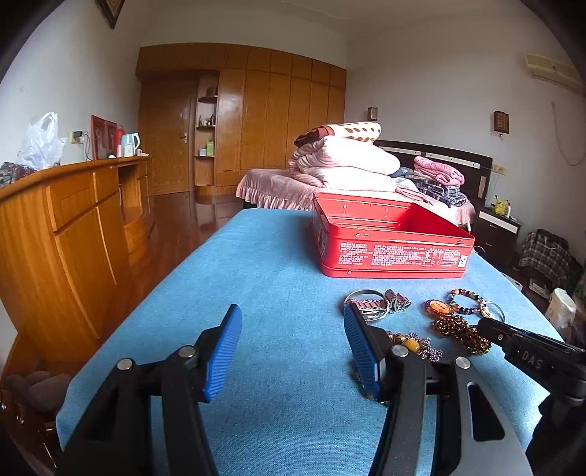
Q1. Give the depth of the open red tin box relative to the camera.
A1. ~0.264 m

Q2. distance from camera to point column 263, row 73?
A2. ~2.706 m

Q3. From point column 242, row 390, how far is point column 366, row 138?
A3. ~1.467 m

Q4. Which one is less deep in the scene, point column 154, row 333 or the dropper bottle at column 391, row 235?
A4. not in this picture

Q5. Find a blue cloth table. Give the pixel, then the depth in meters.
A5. column 256, row 274, 0.274 m

